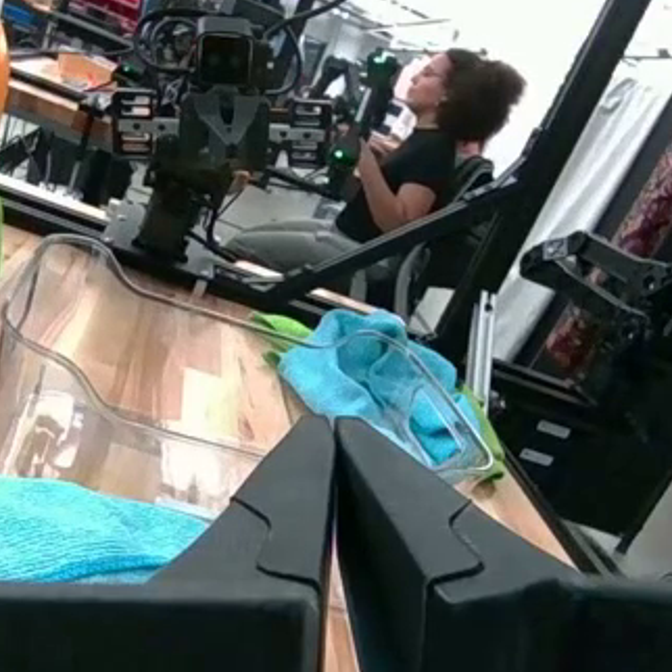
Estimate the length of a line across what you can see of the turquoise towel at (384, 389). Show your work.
True span ≈ 17.2 cm
Edges: (316, 330), (456, 452)
Apparent span = sqrt((456 - 316)^2 + (452 - 330)^2) = 186 px
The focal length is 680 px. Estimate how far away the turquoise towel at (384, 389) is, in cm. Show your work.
Distance = focal length * true span / apparent span = 680 * 17.2 / 186 = 62.9 cm
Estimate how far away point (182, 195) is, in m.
0.718
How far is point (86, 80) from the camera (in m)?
1.951
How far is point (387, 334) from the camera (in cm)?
63.7
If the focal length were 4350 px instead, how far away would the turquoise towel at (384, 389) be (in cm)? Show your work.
Distance = focal length * true span / apparent span = 4350 * 17.2 / 186 = 402.3 cm
